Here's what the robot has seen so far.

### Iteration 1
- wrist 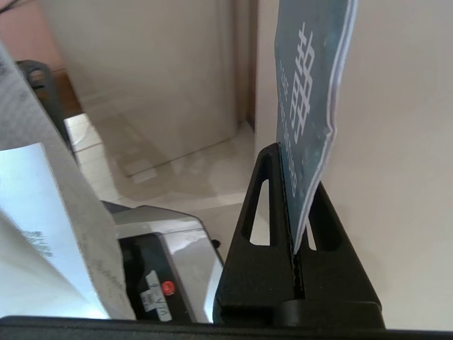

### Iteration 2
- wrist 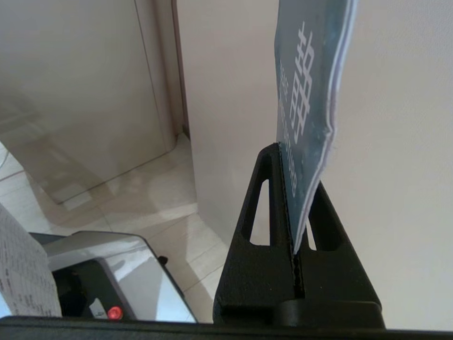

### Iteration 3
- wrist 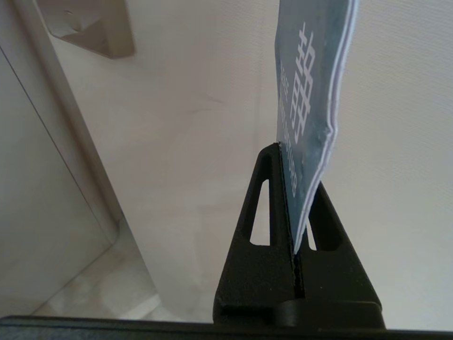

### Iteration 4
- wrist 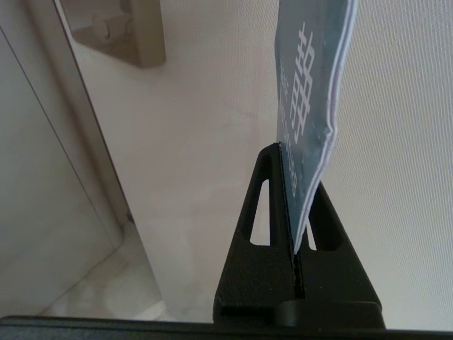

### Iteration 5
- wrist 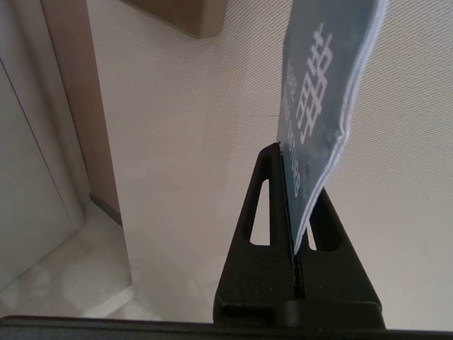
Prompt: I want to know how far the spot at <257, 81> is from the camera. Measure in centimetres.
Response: 21.9 cm

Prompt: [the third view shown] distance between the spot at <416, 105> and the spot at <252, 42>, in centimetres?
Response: 11.4 cm

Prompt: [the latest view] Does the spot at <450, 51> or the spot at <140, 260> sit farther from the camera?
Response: The spot at <140, 260>

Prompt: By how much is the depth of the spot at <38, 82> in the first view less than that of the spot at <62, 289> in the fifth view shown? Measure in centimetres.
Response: 38.8 cm

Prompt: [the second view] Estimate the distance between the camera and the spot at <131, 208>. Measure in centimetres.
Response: 104.2 cm

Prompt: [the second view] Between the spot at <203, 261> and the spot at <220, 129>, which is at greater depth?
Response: The spot at <203, 261>

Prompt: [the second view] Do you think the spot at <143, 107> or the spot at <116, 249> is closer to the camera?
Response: The spot at <116, 249>

